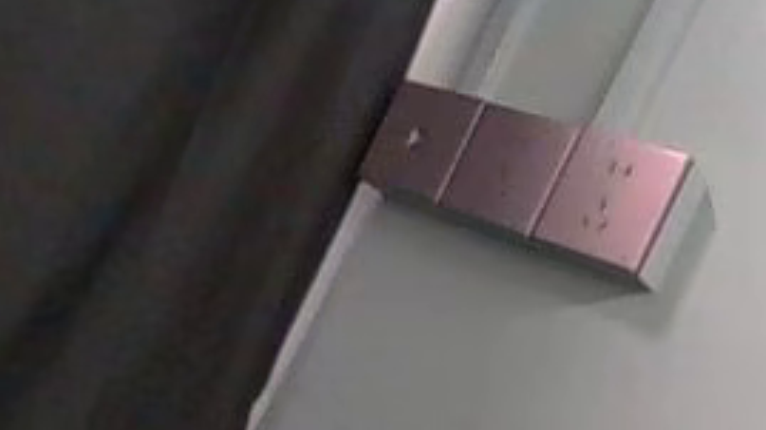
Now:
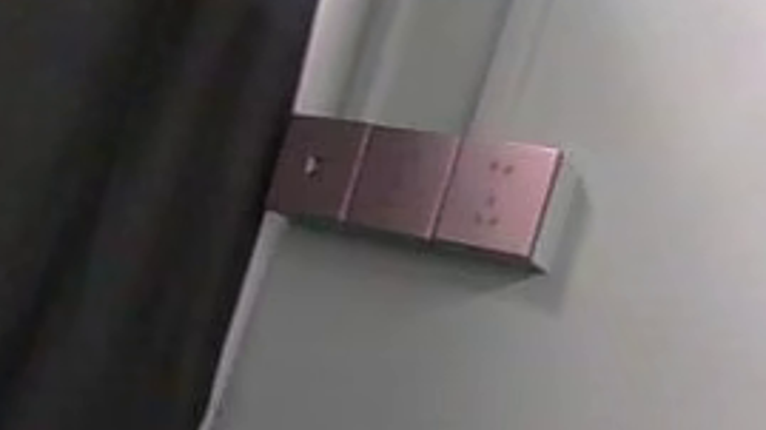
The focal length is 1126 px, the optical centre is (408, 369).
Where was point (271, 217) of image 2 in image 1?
[364, 189]
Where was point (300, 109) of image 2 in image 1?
[412, 76]
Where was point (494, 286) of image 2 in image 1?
[593, 297]
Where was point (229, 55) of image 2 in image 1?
[342, 6]
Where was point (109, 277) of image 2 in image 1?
[179, 228]
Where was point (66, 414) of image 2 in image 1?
[112, 368]
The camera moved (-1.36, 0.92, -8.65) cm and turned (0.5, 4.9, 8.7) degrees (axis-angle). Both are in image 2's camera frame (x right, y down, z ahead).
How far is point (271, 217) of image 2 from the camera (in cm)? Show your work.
Same point in image 1: (364, 189)
Lens distortion: small
With the camera's turn undone = (364, 189) rotated by (-0.5, -4.9, -8.7) degrees = (241, 214)
Shift in x = 241 - 271 = -30 px
Pixels from centre = 241 - 408 = -167 px
Depth = (focal length * move right - pixels from centre * move ahead) / shift = (1126 * (-1.36) - (-167) * (-8.65)) / (-30) = (-1531.36 - 1444.55) / (-30) = -2975.91 / (-30) = 99.2 cm
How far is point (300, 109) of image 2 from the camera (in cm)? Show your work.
Same point in image 1: (412, 76)
Lens distortion: small
With the camera's turn undone = (412, 76) rotated by (-0.5, -4.9, -8.7) degrees = (272, 95)
Shift in x = 272 - 300 = -28 px
Pixels from centre = 272 - 408 = -136 px
Depth = (focal length * move right - pixels from centre * move ahead) / shift = (1126 * (-1.36) - (-136) * (-8.65)) / (-28) = (-1531.36 - 1176.4) / (-28) = -2707.76 / (-28) = 96.7 cm
